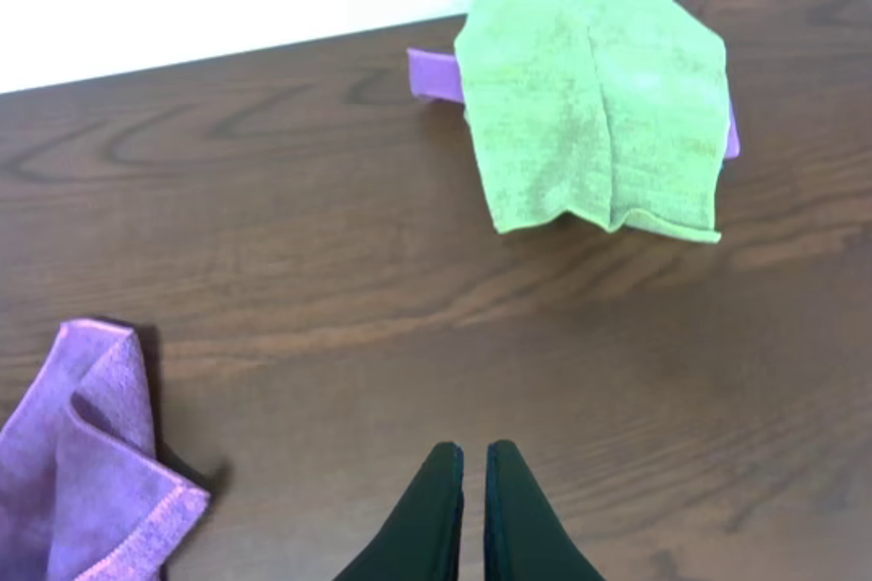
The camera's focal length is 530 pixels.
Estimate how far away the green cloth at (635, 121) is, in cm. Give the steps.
Physical size ≈ 21.5 cm
Edge pixels: (469, 121), (728, 121)
Apparent size = 728 - 469 = 259 px
Depth = focal length * physical size / apparent size = 530 * 21.5 / 259 = 44.0 cm
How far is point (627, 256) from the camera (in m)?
0.43
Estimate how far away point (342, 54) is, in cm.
54.8
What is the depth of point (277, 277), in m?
0.44
